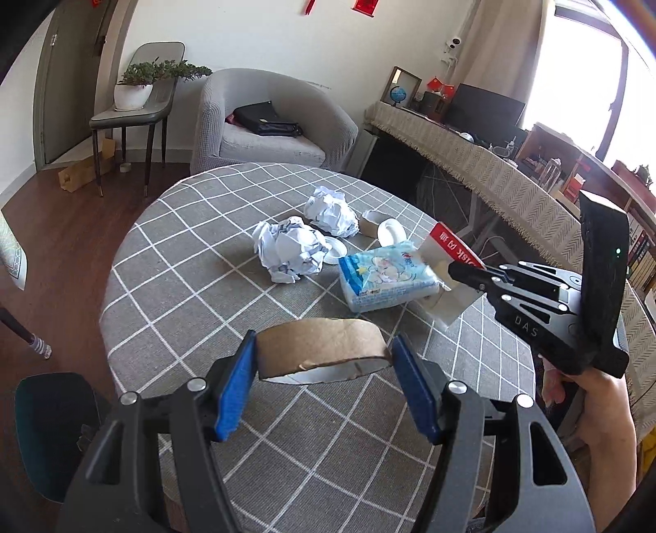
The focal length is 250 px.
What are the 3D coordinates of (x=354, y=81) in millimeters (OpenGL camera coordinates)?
(187, 1244, -1300)

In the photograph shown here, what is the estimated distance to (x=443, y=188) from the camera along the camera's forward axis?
4.878 ft

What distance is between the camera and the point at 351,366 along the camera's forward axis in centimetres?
12.9

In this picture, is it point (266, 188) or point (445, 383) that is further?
point (266, 188)

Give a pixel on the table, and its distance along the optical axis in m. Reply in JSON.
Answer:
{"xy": [172, 287], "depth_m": 0.156}

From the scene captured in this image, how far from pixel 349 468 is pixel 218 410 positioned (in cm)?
9.3

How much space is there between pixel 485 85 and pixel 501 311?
1786 mm

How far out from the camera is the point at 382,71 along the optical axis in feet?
4.16

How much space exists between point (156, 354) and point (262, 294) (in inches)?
3.50

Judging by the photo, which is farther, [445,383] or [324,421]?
[324,421]

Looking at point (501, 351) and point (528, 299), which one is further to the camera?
point (501, 351)

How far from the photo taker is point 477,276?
0.18 metres

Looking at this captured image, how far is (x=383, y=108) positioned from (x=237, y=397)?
1744 mm

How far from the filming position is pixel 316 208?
24.8 centimetres

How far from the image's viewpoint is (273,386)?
13.5 cm

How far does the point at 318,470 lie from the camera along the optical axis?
0.10 m

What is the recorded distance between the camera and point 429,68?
1.26 meters

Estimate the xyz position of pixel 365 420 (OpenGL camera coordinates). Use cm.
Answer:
(2.4, -9.2, -13.5)
